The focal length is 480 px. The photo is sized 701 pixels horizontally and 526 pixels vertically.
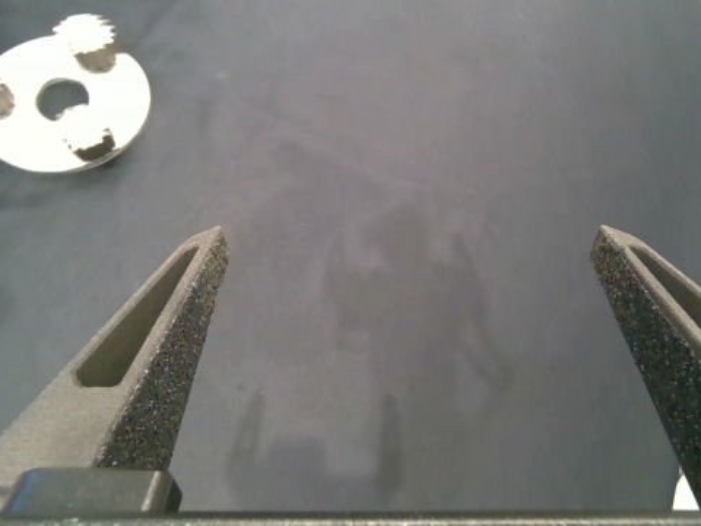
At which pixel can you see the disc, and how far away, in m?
(120, 95), 0.316 m

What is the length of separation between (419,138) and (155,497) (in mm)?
266

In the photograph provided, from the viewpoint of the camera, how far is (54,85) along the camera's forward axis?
0.327m

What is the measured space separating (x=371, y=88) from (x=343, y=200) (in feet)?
0.273

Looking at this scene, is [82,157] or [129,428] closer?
[129,428]

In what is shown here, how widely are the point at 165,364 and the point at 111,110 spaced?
28.3cm

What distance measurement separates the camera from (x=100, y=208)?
0.286 m

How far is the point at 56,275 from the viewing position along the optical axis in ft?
0.891

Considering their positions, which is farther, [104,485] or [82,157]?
[82,157]

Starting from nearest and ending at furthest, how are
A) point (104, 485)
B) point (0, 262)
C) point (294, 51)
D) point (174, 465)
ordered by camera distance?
1. point (104, 485)
2. point (174, 465)
3. point (0, 262)
4. point (294, 51)

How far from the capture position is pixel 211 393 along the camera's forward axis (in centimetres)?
24.5

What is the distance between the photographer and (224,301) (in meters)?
0.261

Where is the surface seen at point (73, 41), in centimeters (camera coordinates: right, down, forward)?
(-18.2, -14.6, 31.6)

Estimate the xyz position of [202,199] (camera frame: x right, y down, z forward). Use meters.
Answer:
(-0.087, -0.038, 0.283)

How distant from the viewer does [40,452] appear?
0.067 meters

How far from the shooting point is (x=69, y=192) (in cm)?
29.2

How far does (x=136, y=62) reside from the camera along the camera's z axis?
327 millimetres

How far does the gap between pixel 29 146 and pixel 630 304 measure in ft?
1.119
